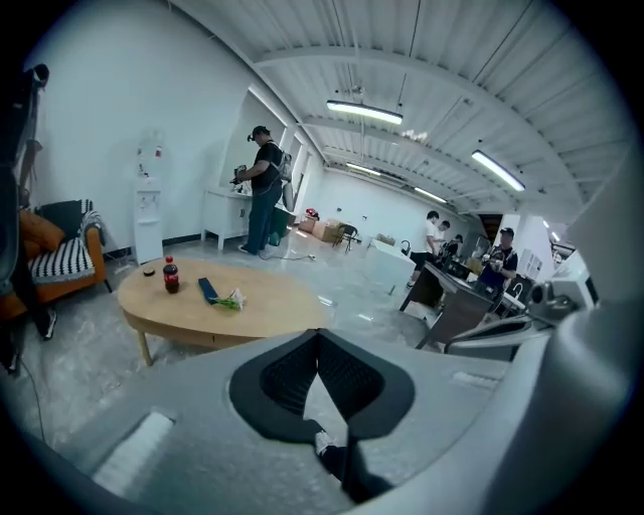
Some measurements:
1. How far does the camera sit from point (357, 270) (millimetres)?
The depth of point (357, 270) is 3016 mm.
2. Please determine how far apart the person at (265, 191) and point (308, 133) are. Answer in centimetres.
The distance from the person at (265, 191) to point (308, 133) is 305.0 cm.
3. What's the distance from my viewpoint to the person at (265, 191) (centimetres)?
The distance from the camera to the person at (265, 191) is 180.9 cm.
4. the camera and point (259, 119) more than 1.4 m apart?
yes
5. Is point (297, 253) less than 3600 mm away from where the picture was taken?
yes
